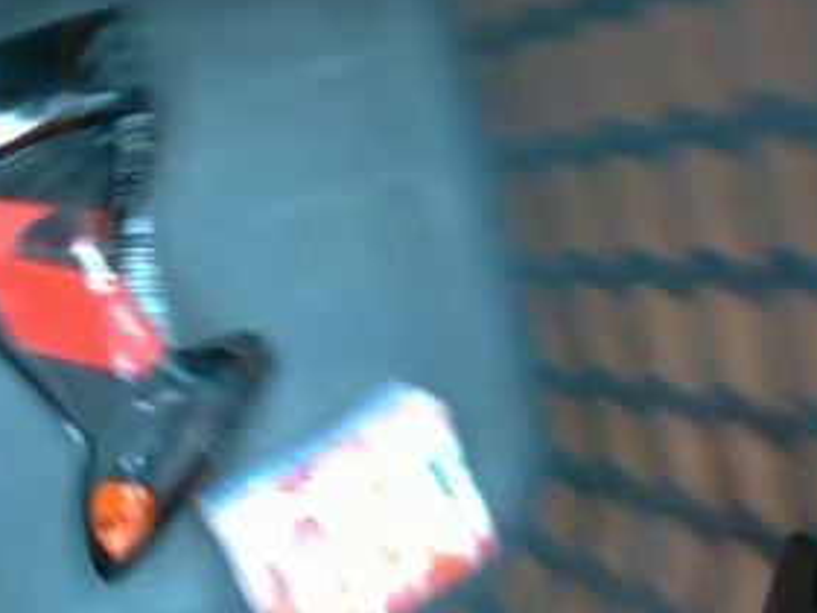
Q: Width of the red packet at (357, 529) please. (Unit: cm)
A: 7.4 cm
